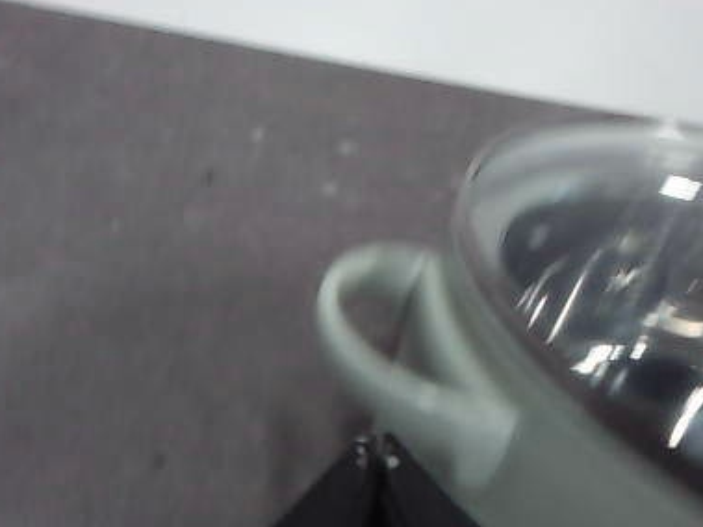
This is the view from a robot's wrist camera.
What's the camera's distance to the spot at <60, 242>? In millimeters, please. 423 mm
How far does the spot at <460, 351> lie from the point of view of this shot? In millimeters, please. 187 mm
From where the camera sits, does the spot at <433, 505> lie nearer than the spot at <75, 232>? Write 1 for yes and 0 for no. 1
